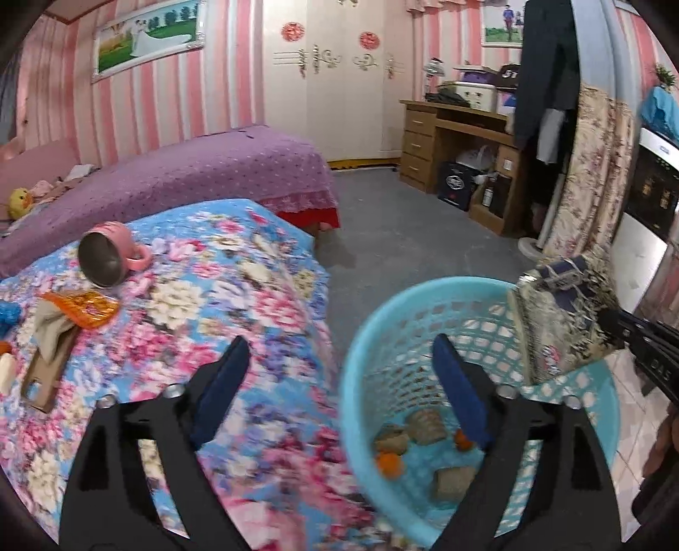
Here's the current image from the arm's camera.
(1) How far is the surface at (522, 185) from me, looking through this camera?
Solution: 1.223m.
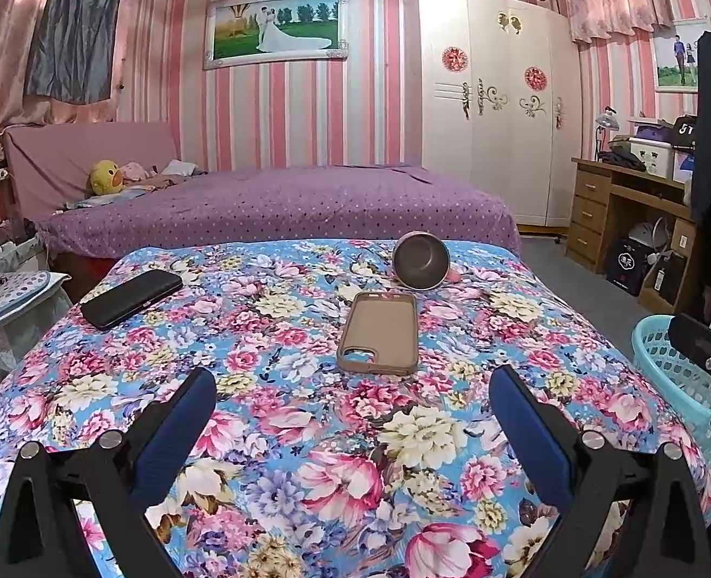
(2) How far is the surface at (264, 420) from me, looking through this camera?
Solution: 0.235m.
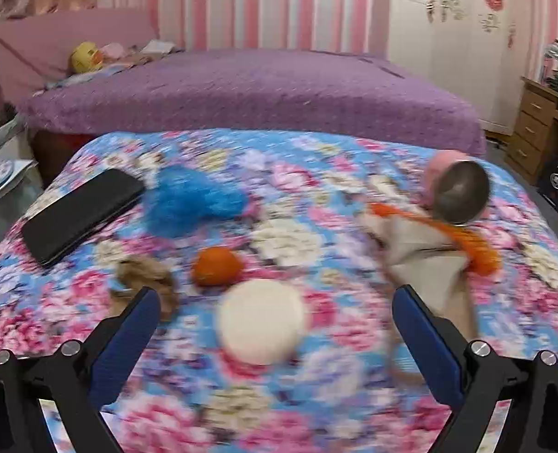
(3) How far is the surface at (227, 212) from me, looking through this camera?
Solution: 0.258m.
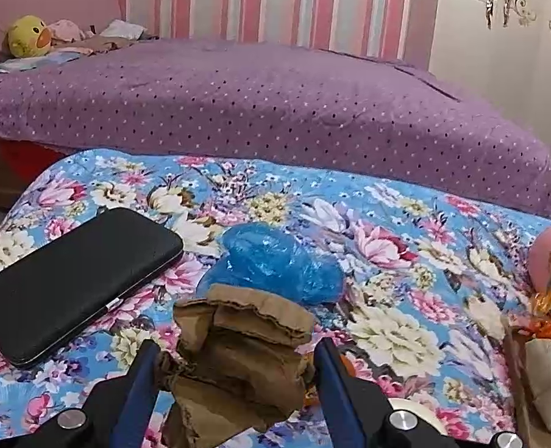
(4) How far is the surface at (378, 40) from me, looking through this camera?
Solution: 2.529m.
